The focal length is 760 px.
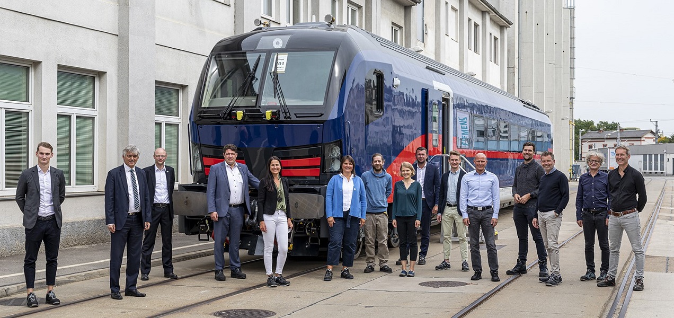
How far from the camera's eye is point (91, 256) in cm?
1254

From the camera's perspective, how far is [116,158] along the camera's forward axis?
50.1 feet

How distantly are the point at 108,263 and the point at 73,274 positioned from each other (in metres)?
1.21

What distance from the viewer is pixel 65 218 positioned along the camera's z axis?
13.8 meters

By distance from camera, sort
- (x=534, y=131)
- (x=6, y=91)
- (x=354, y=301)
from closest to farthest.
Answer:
(x=354, y=301) < (x=6, y=91) < (x=534, y=131)

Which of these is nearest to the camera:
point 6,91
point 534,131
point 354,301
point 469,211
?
point 354,301

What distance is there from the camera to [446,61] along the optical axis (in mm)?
35812

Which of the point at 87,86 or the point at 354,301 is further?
the point at 87,86

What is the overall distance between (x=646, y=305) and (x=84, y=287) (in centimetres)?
692

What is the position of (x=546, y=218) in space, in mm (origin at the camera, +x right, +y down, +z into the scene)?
(2844, 804, 10391)

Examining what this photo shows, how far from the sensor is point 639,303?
8766 millimetres

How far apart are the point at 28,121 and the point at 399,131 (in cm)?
645

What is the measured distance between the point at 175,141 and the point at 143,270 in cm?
718

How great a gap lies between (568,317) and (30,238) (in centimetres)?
586

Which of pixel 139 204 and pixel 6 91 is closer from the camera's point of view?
pixel 139 204

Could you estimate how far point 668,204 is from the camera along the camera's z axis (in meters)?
31.0

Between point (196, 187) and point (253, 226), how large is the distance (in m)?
1.23

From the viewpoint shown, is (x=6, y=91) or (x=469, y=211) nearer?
(x=469, y=211)

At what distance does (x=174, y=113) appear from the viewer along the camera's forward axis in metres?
17.4

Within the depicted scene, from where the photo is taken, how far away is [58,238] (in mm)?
8781

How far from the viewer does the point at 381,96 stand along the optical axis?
12.1 meters

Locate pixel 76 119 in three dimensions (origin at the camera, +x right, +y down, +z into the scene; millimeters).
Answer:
(-4918, -745, 14422)

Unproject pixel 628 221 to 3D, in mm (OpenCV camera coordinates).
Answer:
(3711, 800, 9734)
